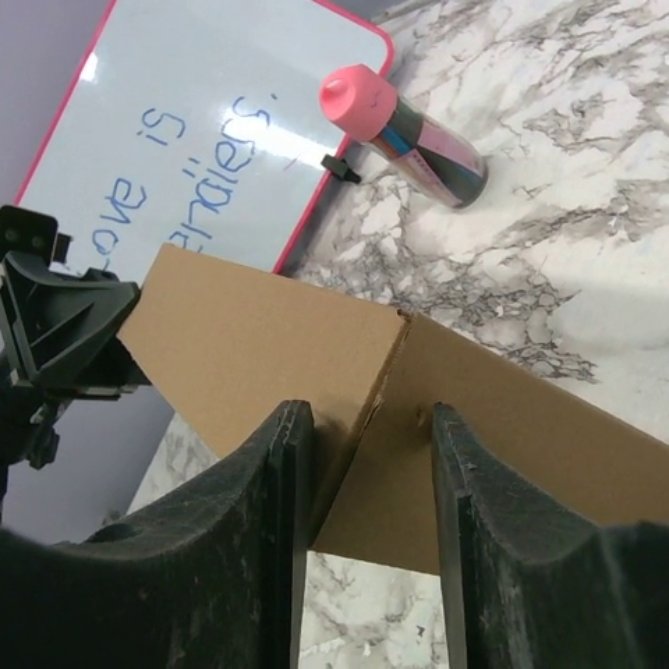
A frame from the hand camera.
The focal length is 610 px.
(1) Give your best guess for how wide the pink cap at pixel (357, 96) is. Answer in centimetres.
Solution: 4.5 cm.
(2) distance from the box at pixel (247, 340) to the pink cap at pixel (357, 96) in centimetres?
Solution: 23.4 cm.
